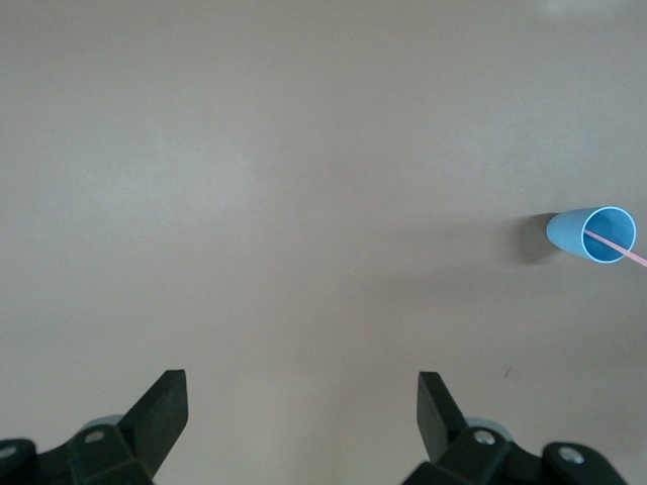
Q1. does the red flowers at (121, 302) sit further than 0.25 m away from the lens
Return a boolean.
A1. no red flowers in view

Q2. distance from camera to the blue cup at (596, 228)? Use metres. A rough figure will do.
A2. ~0.59 m

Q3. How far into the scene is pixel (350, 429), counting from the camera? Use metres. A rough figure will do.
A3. ~0.66 m

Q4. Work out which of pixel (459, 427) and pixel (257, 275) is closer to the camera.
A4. pixel (459, 427)

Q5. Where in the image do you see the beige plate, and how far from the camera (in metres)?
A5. not in the image

